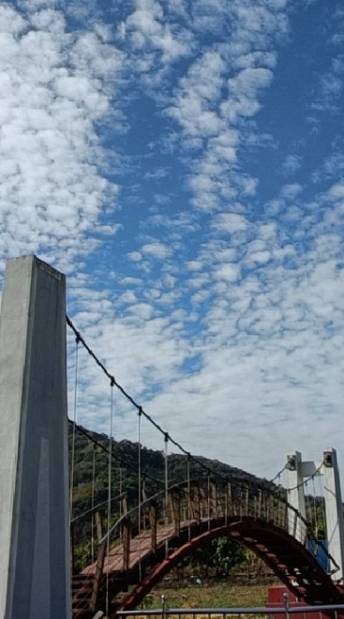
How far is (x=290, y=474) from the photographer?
82.1ft

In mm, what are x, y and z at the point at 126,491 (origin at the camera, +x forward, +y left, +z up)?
(11818, 697, -2703)

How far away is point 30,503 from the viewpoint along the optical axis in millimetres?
7225

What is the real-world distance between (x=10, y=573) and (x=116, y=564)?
4.14m

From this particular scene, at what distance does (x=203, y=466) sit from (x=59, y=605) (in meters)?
12.8

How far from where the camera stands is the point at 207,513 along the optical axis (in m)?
14.2

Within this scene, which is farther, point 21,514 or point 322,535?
point 322,535

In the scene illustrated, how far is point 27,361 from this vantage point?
7434 millimetres

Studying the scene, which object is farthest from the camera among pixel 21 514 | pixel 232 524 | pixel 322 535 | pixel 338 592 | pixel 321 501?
pixel 321 501

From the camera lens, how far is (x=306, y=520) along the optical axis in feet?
77.4

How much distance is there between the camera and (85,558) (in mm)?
18450

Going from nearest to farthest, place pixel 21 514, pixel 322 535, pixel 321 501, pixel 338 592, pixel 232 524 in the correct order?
1. pixel 21 514
2. pixel 232 524
3. pixel 338 592
4. pixel 322 535
5. pixel 321 501

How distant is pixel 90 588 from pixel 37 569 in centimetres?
271

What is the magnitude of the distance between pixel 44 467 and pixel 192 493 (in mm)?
6865

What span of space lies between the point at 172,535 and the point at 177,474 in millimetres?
43560

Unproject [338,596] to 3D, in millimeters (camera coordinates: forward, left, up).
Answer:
(20518, -4175, -7187)

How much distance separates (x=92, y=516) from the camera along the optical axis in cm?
1073

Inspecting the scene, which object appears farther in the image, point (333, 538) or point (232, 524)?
point (333, 538)

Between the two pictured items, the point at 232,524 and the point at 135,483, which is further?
the point at 135,483

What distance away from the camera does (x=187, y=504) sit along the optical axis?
13.6m

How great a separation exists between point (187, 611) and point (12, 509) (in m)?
1.95

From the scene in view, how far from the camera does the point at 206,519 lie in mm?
13404

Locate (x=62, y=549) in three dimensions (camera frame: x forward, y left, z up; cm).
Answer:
(760, 105, -227)
